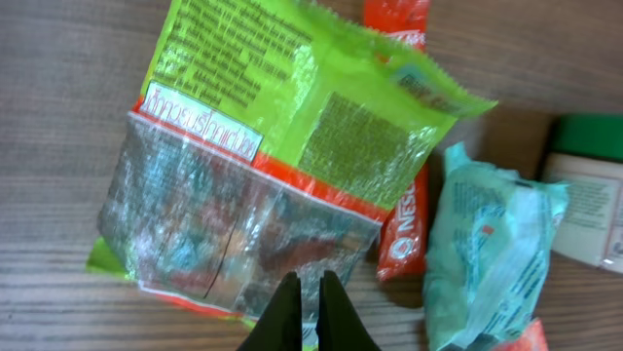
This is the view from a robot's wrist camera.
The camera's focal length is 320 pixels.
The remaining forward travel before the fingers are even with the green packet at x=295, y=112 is 6.8 centimeters.
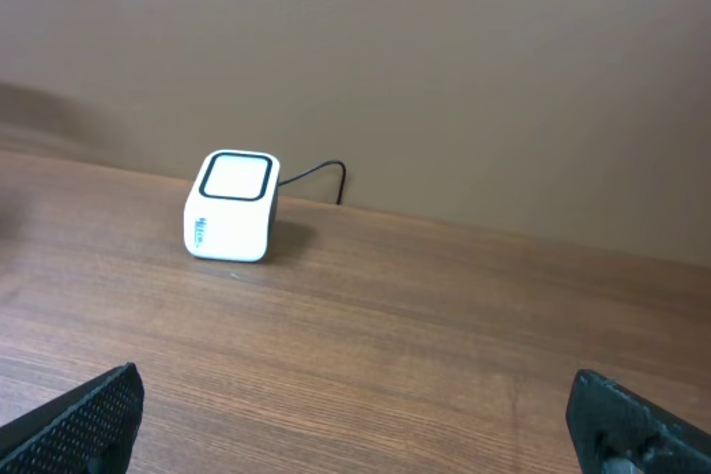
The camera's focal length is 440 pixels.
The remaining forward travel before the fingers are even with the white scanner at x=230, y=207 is 35.8 centimeters.
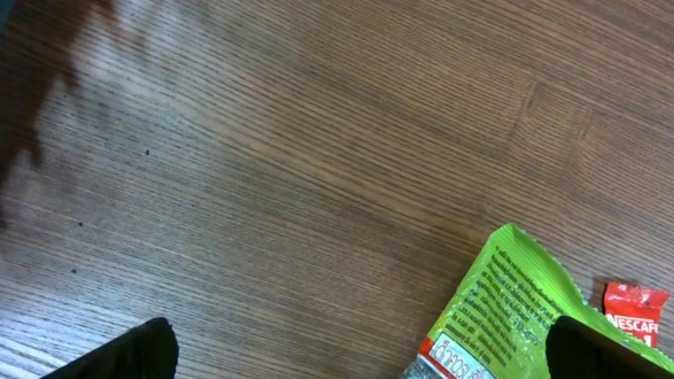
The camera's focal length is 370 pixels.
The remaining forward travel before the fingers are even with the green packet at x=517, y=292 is 6.9 centimeters.
